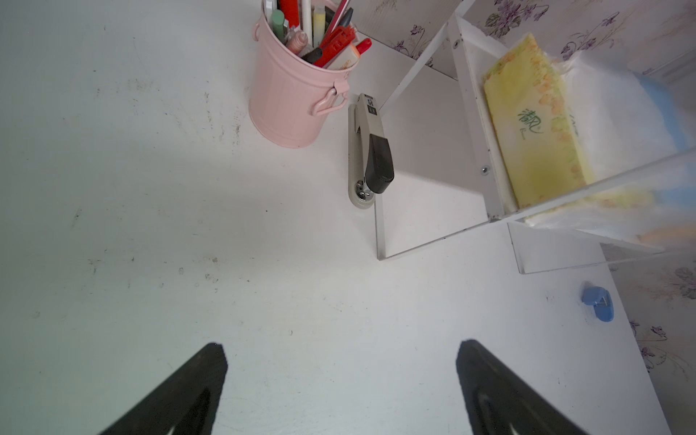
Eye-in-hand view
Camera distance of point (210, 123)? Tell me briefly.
It's roughly 27.0 cm from the lens.
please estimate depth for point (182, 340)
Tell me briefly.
Roughly 20.3 cm.
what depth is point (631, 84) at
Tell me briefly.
Looks like 20.2 cm.
